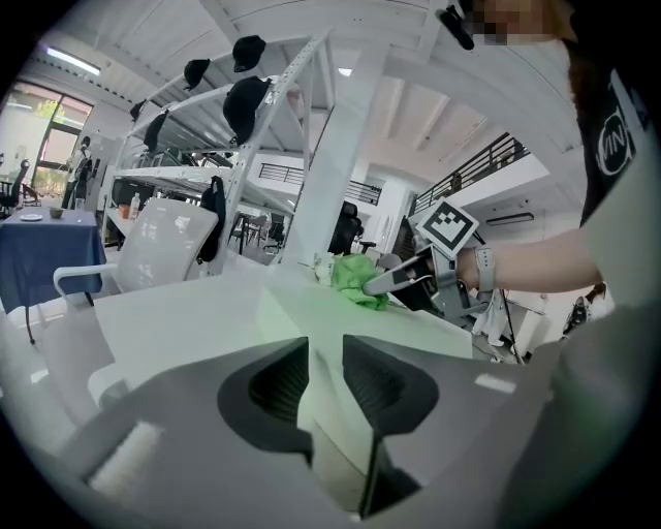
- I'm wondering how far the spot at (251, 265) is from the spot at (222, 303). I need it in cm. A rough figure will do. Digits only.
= 79
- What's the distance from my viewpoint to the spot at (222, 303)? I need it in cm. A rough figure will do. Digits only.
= 22
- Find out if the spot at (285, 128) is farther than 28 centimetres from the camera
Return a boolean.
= True
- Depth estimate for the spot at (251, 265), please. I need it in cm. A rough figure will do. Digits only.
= 94
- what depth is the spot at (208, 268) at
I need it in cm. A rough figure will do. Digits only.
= 44
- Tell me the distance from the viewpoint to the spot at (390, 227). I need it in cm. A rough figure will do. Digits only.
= 286
